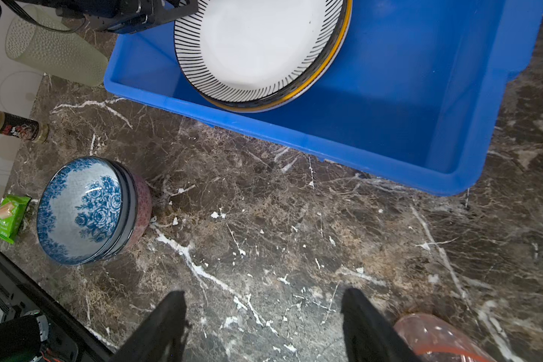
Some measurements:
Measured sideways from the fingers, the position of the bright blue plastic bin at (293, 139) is 2.5 cm to the right.
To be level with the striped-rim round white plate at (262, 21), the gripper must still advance 28.3 cm.
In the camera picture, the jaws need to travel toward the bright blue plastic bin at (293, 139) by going up.
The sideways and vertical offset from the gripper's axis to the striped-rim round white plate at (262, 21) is 0.2 cm to the right and 8.9 cm up.
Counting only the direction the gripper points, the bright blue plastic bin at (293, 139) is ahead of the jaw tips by 11.8 cm.
